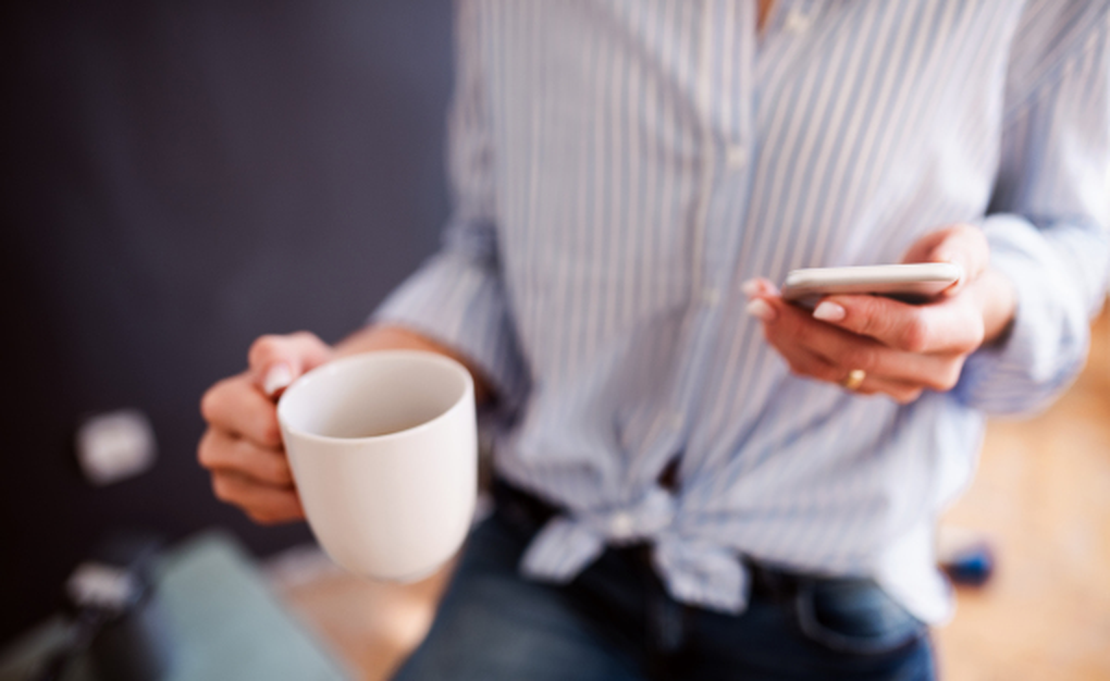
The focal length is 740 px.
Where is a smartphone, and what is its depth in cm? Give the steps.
Position in the image: (872, 282)
Edges: (783, 285), (962, 274)
Span in the image = sqrt((962 - 783)^2 + (285 - 274)^2) = 179 px
Actual span: about 11.0 cm
Depth = focal length * actual span / span in the image = 740 * 11.0 / 179 = 45.5 cm
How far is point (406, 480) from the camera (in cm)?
48.6
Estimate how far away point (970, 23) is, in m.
0.64
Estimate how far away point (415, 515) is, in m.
0.51
